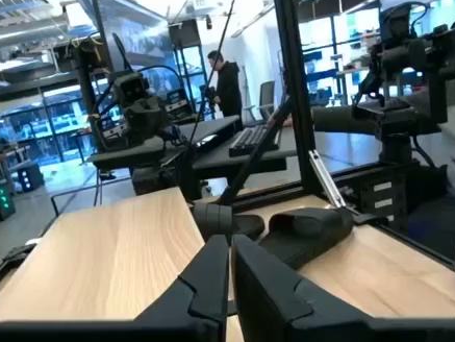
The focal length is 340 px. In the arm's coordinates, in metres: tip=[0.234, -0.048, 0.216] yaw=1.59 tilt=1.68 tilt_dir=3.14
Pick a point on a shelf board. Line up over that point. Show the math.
Shelf board: at (119, 255)
Where the gripper would land: below the image
Offset right in the image ≈ -0.103 m
Offset up in the image ≈ 0.206 m
Image right, in the arm's axes = (cos(yaw), sin(yaw)) = (cos(1.59), sin(1.59)) = (-0.019, 1.000)
Image up, in the arm's axes = (-sin(yaw), cos(yaw)) = (-1.000, -0.019)
Move = offset right * image right + offset up * image up = -0.103 * (-0.019, 1.000) + 0.206 * (-1.000, -0.019) = (-0.204, -0.107) m
Target = tip + move = (0.234, -0.048) + (-0.204, -0.107) = (0.030, -0.155) m
Distance to move = sqrt((-0.204)^2 + (-0.107)^2) = 0.230 m
Lined up already (within 0.02 m)? 0.230 >= 0.02, so no
